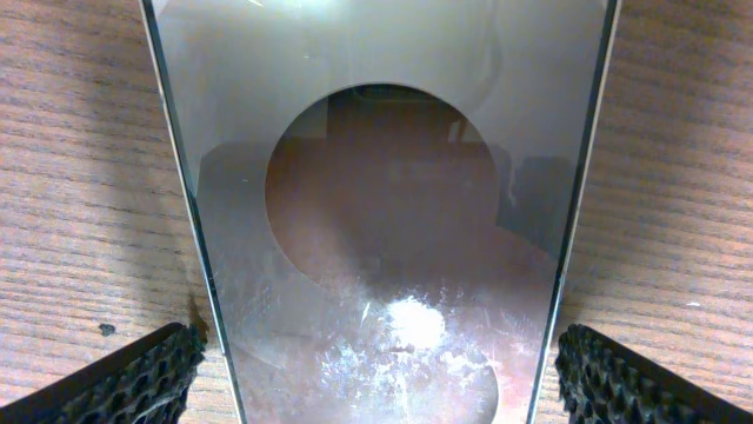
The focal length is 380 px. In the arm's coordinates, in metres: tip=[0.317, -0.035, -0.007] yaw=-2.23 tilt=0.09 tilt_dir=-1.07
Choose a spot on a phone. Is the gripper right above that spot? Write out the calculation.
Phone: at (382, 121)
Where the gripper would land: (375, 348)
Offset right in the picture ≈ 0.001 m
Offset up in the picture ≈ 0.056 m
Picture right, in the arm's axes = (cos(yaw), sin(yaw)) = (cos(-2.23), sin(-2.23)) = (-0.612, -0.790)
Picture up, in the arm's axes = (-sin(yaw), cos(yaw)) = (0.790, -0.612)
Move = offset right × picture right + offset up × picture up = 0.001 × (-0.612, -0.790) + 0.056 × (0.790, -0.612) = (0.044, -0.035) m
Target = tip + move = (0.317, -0.035) + (0.044, -0.035) = (0.361, -0.070) m
Length of the move = √(0.044² + (-0.035)²) = 0.056 m
Lined up (within 0.02 m)? 0.056 ≥ 0.02, so no
